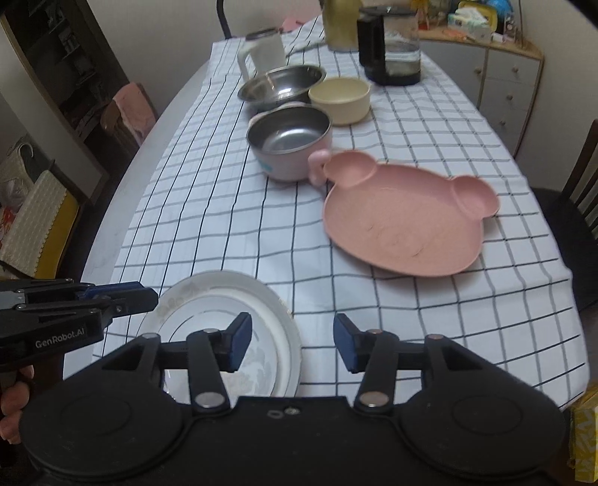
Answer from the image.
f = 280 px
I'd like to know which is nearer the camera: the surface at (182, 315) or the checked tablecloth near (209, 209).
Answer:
The surface at (182, 315)
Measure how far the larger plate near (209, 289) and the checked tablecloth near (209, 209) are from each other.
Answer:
15.0 centimetres
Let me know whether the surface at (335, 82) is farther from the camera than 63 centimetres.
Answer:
No
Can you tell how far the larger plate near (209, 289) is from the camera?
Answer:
31.1 centimetres
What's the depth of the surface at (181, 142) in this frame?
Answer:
54.3 centimetres
